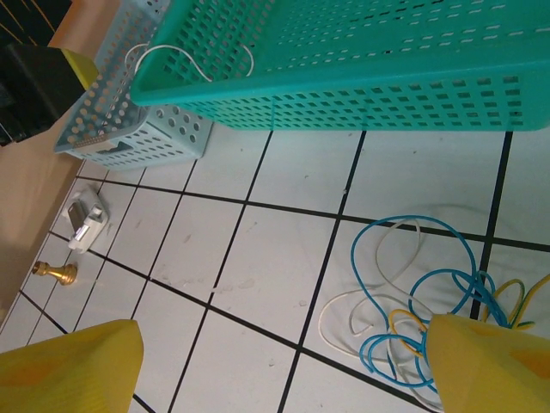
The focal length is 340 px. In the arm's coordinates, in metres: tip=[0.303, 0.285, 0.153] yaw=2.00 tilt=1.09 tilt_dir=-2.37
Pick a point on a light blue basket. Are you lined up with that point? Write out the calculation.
Light blue basket: at (119, 141)
Going straight down, the gripper lands at: (415, 369)
Error right in the image ~ -0.234 m
Error up in the image ~ 0.227 m
Image right, in the arm's axes = (cos(yaw), sin(yaw)) = (cos(2.00), sin(2.00)) = (-0.416, 0.909)
Image up, in the arm's axes = (-sin(yaw), cos(yaw)) = (-0.909, -0.416)
Move = error right * image right + error up * image up = -0.234 * (-0.416, 0.909) + 0.227 * (-0.909, -0.416) = (-0.109, -0.307) m
Target = tip + move = (0.303, 0.285) + (-0.109, -0.307) = (0.194, -0.022) m
Distance to move = sqrt((-0.109)**2 + (-0.307)**2) = 0.326 m
Lined up (within 0.02 m)? 0.326 >= 0.02, so no
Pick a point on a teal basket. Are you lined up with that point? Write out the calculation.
Teal basket: at (406, 64)
Going straight down, the gripper lands at: (415, 369)
Error right in the image ~ 0.049 m (measured in the arm's xy plane; from this camera angle, the point appears left of the landing spot)
Error up in the image ~ 0.112 m
Image right, in the arm's axes = (cos(yaw), sin(yaw)) = (cos(2.00), sin(2.00)) = (-0.416, 0.909)
Image up, in the arm's axes = (-sin(yaw), cos(yaw)) = (-0.909, -0.416)
Move = error right * image right + error up * image up = 0.049 * (-0.416, 0.909) + 0.112 * (-0.909, -0.416) = (-0.122, -0.002) m
Target = tip + move = (0.303, 0.285) + (-0.122, -0.002) = (0.181, 0.283) m
Distance to move = sqrt((-0.122)**2 + (-0.002)**2) = 0.122 m
Lined up (within 0.02 m)? 0.122 >= 0.02, so no
